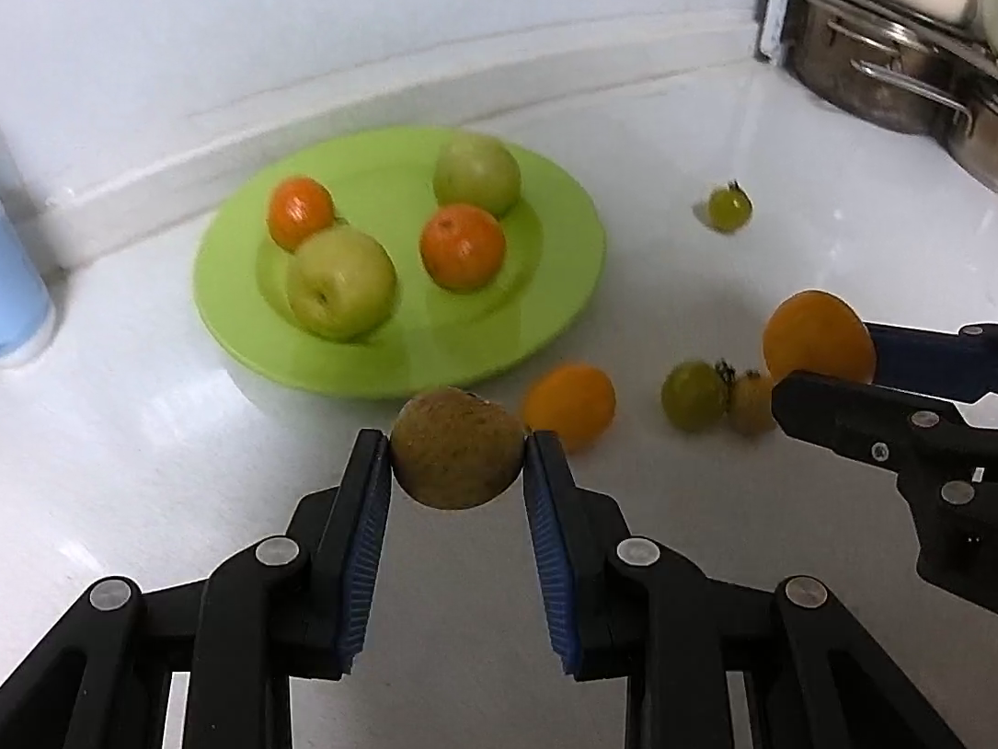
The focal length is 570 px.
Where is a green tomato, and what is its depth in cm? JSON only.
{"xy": [693, 397], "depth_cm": 21.0}
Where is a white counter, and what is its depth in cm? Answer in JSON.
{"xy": [95, 488], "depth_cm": 20.5}
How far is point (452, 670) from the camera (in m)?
0.159
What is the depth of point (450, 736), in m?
0.141
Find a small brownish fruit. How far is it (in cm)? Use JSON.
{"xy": [749, 404], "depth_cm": 20.7}
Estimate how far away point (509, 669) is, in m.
0.158
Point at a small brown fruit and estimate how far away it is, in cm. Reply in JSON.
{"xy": [459, 449], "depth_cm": 10.9}
